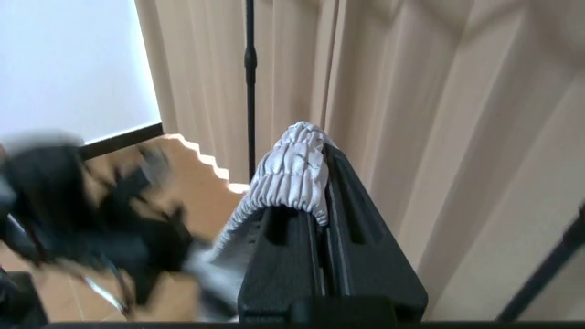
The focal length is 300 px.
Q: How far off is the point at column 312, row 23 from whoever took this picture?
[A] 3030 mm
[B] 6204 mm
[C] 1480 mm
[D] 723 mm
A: D
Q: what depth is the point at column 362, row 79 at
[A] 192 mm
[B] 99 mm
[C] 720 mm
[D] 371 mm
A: C
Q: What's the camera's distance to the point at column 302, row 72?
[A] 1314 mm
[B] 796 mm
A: B
